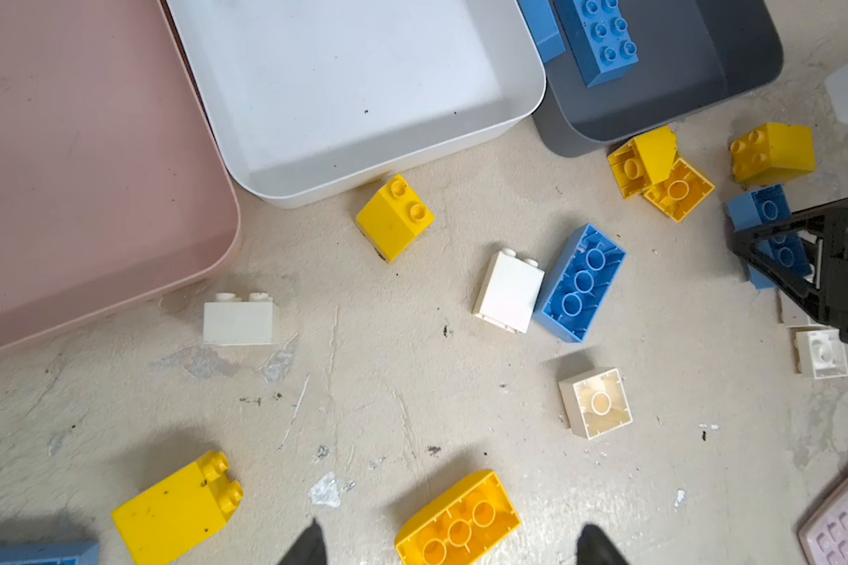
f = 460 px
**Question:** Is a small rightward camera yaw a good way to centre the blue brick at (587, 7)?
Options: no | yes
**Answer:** yes

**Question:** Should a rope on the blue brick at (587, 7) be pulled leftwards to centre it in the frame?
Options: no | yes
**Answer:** yes

